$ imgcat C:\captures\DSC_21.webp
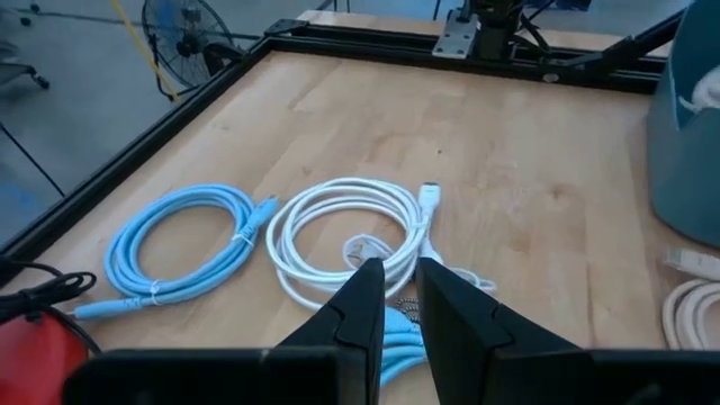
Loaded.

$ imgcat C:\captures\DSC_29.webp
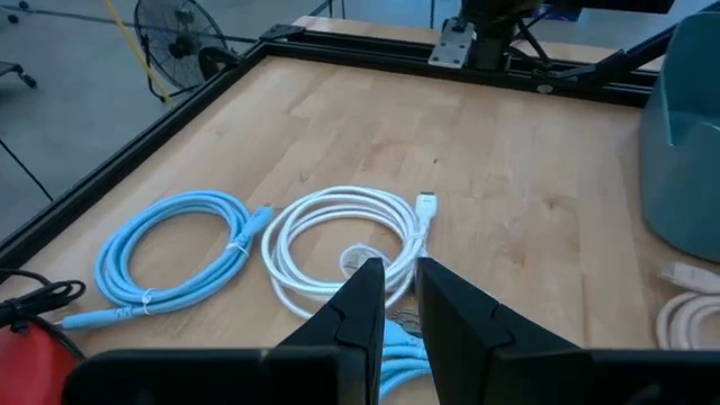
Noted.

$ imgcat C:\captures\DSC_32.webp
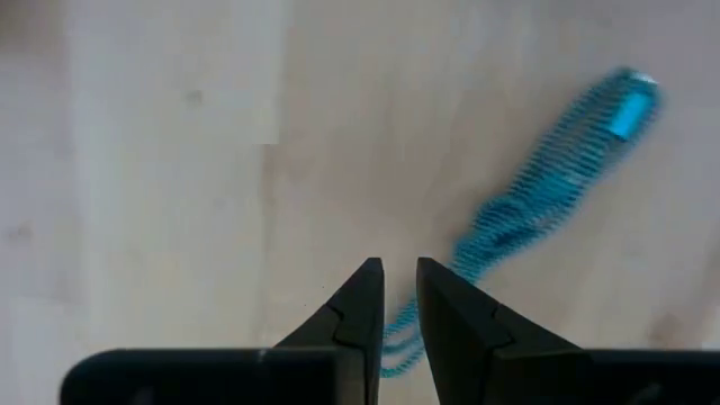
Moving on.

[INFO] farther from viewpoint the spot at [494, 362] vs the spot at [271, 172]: the spot at [271, 172]
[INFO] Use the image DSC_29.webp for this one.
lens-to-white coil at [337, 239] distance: 35.0 cm
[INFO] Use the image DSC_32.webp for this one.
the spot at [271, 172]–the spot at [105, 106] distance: 7.9 cm
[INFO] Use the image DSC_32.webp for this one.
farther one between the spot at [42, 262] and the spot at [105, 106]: the spot at [42, 262]
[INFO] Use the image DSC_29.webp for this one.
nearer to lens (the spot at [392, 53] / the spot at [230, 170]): the spot at [230, 170]
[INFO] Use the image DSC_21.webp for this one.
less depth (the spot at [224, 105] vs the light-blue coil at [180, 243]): the light-blue coil at [180, 243]
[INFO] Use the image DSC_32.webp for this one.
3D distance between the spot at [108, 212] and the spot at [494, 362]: 18.7 cm
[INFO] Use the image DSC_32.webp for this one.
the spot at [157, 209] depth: 17.2 cm
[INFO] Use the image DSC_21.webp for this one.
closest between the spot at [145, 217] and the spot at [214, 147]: the spot at [145, 217]
